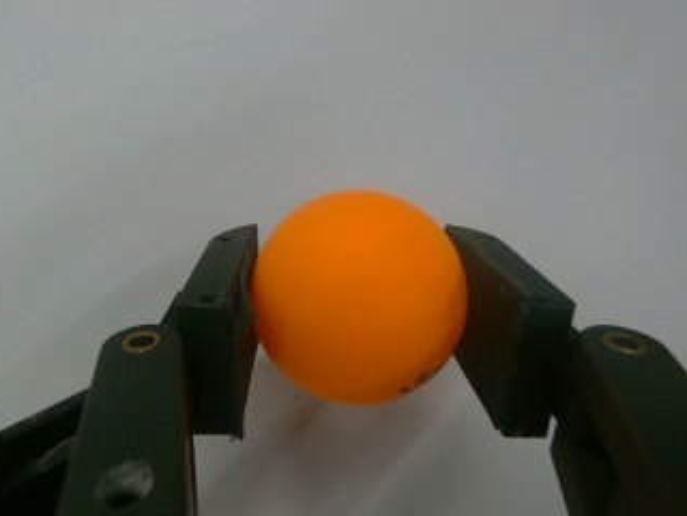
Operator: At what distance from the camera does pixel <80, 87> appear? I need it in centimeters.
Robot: 16 cm
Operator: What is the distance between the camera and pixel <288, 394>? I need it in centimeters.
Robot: 12 cm
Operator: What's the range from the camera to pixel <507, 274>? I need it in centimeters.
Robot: 8 cm
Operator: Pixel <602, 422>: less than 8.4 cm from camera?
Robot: yes
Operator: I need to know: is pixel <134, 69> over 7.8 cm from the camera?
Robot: yes
